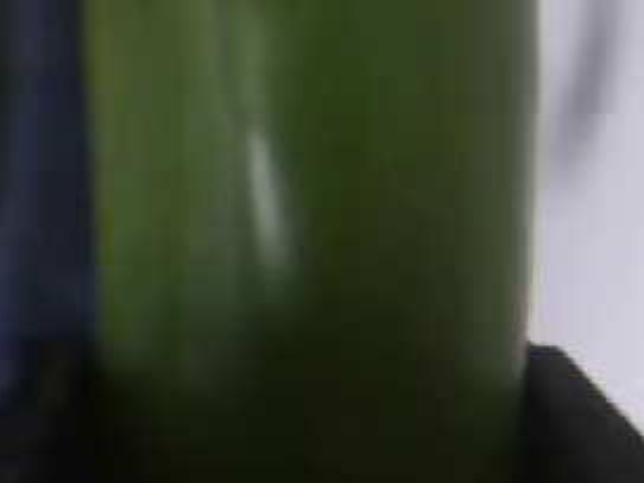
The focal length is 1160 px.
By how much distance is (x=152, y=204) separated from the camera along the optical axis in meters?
0.090

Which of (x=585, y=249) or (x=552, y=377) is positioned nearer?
(x=552, y=377)

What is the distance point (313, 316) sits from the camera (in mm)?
88

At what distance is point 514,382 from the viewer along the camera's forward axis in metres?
0.099

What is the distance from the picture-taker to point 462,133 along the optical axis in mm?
86

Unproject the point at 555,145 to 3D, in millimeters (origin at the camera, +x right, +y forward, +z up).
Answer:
(65, 324, 27)

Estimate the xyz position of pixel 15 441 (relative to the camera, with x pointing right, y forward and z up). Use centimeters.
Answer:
(-2.5, 9.6, -1.6)

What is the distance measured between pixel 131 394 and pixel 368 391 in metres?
0.020

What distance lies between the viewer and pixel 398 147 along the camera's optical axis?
3.34 inches

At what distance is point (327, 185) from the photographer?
85 mm

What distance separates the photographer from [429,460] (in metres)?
0.093

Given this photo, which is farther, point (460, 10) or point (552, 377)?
point (552, 377)

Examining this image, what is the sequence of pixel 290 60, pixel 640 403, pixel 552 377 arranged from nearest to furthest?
pixel 290 60 < pixel 552 377 < pixel 640 403

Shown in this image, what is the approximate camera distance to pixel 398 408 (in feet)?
0.298

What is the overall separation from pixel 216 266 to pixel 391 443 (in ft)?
0.064

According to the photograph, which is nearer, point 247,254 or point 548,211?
point 247,254

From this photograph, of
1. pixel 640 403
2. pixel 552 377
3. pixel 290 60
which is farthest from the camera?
pixel 640 403

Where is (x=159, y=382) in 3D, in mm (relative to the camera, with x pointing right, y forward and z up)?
(-13, 94, -11)

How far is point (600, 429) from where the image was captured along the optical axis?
99 millimetres

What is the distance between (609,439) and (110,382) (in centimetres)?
4.3

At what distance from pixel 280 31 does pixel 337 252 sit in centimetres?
1.7

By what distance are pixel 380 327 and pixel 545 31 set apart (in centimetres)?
24.8
